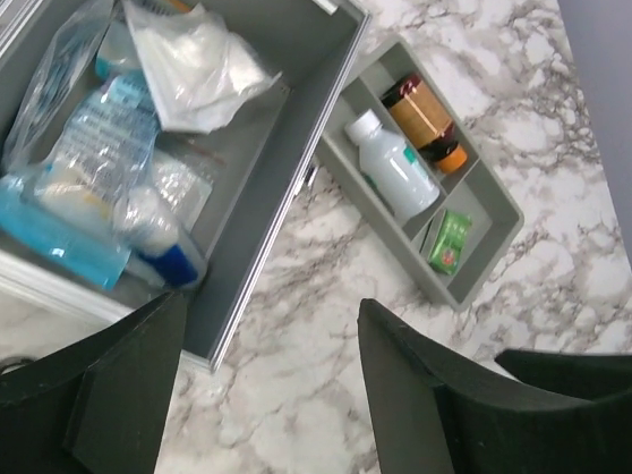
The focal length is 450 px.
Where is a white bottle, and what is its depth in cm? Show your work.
Position in the image: (394, 171)
Edge pixels: (357, 118), (424, 210)
Apparent span = √((424 − 357)² + (210 − 118)²) = 114 px
Actual span ≈ 10.1 cm
Depth = focal length × actual span / apparent span = 450 × 10.1 / 114 = 39.9 cm
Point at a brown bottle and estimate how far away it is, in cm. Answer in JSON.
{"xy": [419, 103], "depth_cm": 40.5}
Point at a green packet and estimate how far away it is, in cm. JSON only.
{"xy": [449, 239], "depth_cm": 43.0}
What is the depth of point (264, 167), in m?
0.336
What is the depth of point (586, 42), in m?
0.599
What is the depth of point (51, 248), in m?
0.271
